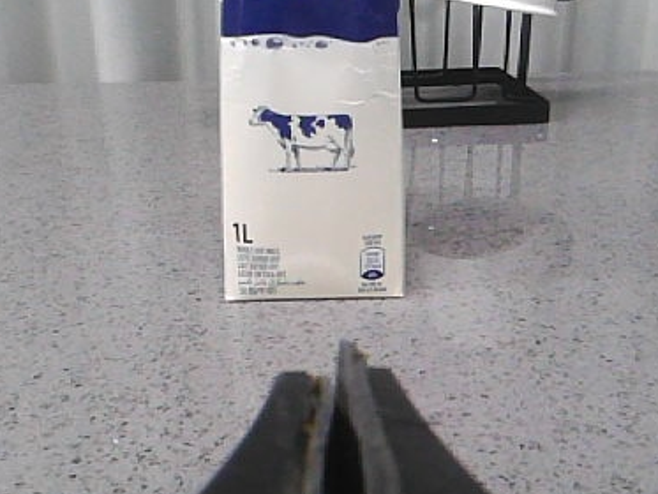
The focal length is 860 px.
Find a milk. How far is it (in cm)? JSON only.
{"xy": [307, 73], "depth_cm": 31.4}
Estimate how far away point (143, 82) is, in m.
0.764
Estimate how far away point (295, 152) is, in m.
0.328
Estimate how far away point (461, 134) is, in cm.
59.1
